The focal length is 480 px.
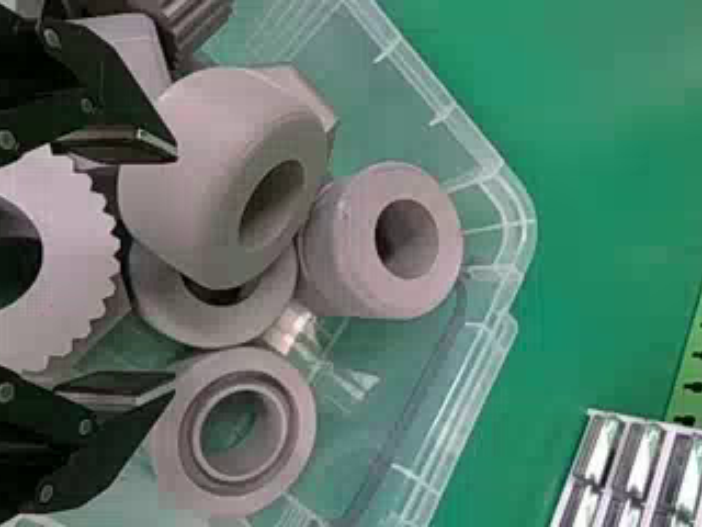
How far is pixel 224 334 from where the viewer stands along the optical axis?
11.12 inches

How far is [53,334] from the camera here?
0.198m

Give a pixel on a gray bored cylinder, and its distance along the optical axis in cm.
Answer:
(352,258), 27.1 cm

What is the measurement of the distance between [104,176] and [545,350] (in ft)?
1.460

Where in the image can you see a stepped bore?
(292,433)

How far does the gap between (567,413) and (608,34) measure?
0.500 meters

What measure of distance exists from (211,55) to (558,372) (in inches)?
17.82

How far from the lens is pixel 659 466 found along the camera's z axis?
16.88 inches

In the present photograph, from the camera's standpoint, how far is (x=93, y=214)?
208mm

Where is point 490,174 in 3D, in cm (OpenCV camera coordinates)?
(8.7, -5.5, 29.0)

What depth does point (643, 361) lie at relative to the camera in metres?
0.589

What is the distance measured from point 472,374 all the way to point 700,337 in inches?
22.17

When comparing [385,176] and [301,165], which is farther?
[385,176]

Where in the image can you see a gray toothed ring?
[66,231]

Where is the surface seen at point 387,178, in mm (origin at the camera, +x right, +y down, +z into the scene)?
(22, -51, 286)

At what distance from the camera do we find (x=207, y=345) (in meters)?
0.277

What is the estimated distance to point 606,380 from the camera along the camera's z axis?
54.7 cm

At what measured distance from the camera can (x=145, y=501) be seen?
0.246m

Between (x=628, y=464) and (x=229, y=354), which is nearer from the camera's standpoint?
(x=229, y=354)

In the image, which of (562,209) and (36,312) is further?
(562,209)
